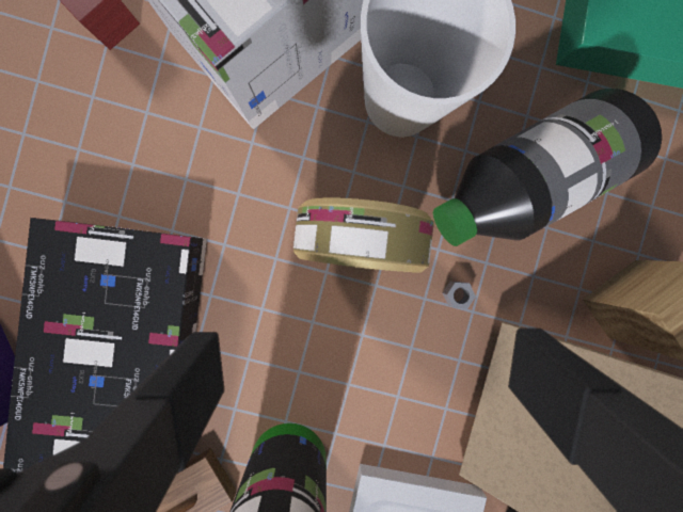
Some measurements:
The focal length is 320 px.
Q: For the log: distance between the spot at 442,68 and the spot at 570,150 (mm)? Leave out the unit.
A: 103
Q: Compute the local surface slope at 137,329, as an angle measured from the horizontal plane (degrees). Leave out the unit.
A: 0
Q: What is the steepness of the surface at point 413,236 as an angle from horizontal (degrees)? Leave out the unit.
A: 33
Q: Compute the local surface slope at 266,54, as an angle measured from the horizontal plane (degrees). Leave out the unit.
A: 90
